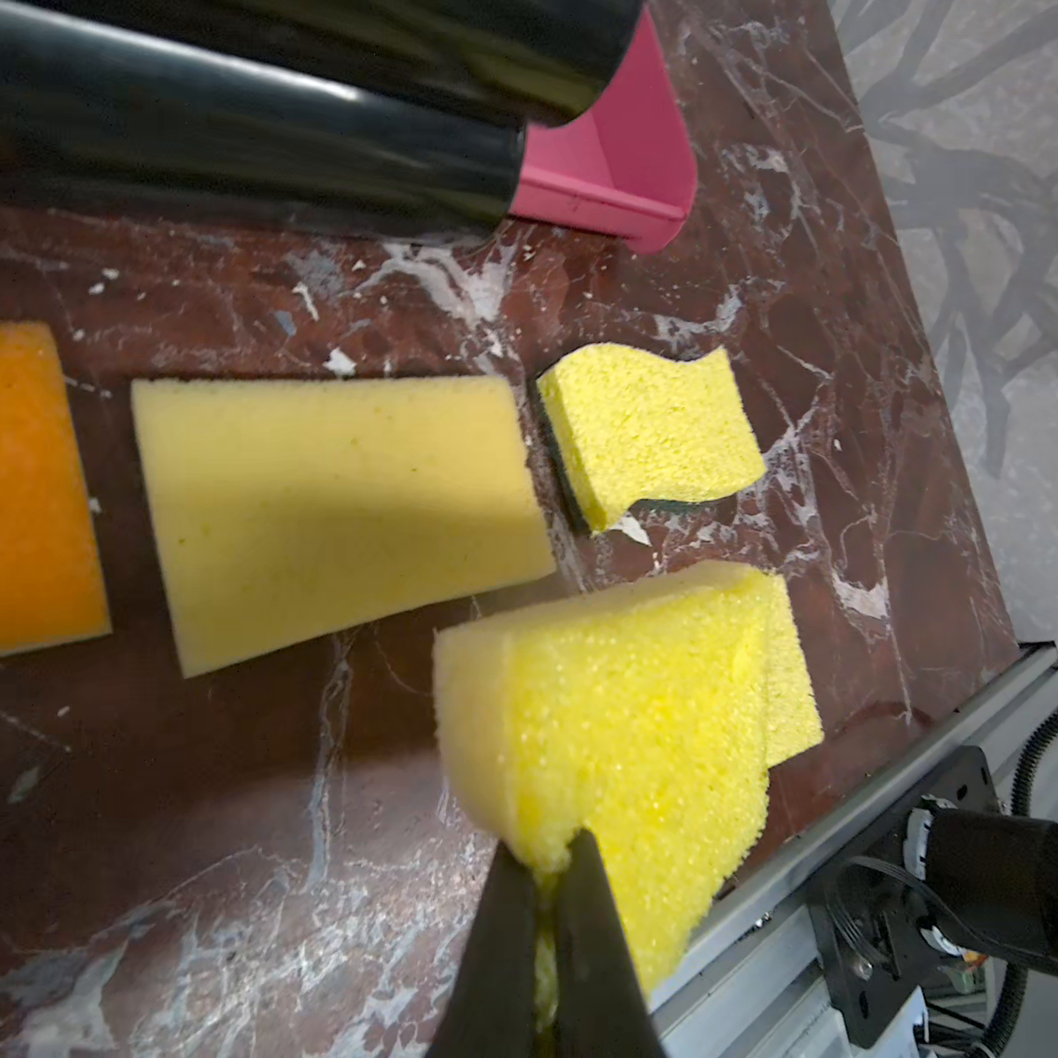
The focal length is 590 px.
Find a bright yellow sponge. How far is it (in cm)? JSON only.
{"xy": [649, 416], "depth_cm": 25.5}
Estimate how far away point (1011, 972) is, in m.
0.34
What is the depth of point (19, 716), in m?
0.14
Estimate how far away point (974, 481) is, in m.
0.56
